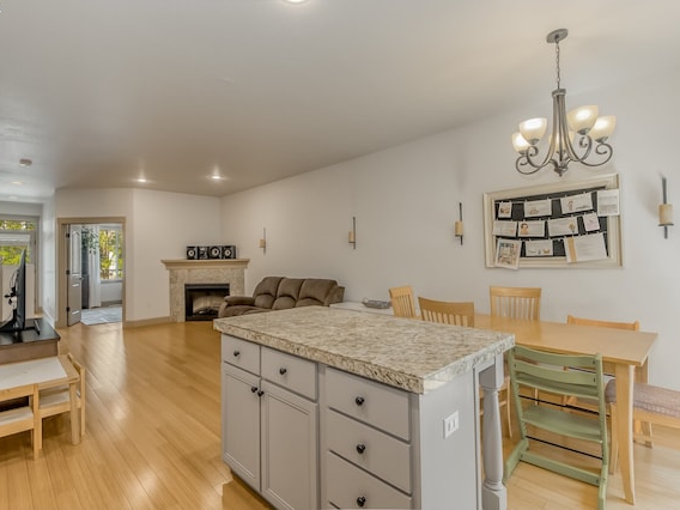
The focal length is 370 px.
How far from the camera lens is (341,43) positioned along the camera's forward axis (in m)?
2.41

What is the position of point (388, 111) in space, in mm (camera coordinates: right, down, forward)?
(464, -1384, 3576)

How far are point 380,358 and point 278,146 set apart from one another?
12.2ft

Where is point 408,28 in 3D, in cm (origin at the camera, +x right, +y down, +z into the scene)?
(42, -140, 228)

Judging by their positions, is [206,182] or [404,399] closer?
[404,399]

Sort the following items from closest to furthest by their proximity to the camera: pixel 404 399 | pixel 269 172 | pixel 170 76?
pixel 404 399 < pixel 170 76 < pixel 269 172

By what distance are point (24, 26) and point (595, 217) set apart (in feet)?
14.2

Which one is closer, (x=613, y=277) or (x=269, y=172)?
(x=613, y=277)

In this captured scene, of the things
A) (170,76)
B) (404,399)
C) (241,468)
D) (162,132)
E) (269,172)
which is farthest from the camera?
(269,172)

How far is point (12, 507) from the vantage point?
6.39 feet

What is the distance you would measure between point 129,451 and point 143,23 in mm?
2755

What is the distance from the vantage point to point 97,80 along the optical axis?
9.15ft

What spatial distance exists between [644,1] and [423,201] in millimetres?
2502

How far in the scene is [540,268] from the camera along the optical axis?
11.6 ft

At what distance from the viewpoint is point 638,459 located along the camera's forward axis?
2437mm

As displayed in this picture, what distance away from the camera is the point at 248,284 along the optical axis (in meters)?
7.44

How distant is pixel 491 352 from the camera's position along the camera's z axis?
1.61m

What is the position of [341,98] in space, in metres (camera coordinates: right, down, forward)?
(0.01, -1.38, 3.24)

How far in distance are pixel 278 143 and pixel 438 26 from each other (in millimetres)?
2542

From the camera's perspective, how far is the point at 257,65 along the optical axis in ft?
8.67

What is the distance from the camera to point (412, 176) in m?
4.49

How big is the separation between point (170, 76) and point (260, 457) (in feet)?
8.86

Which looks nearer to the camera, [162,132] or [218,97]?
[218,97]
